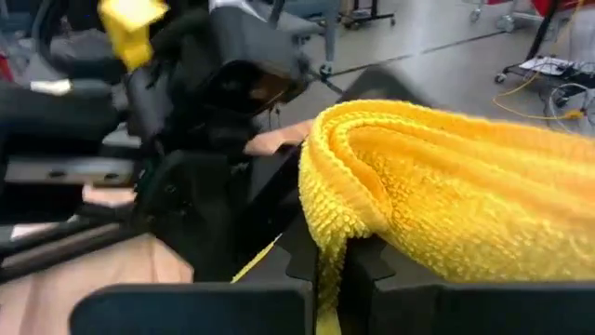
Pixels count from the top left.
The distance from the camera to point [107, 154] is 0.140 m.
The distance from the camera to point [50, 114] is 0.120 m.
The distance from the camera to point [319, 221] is 0.076 m.
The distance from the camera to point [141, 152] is 0.147 m.
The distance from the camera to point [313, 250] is 0.070 m.
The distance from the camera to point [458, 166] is 0.094 m.
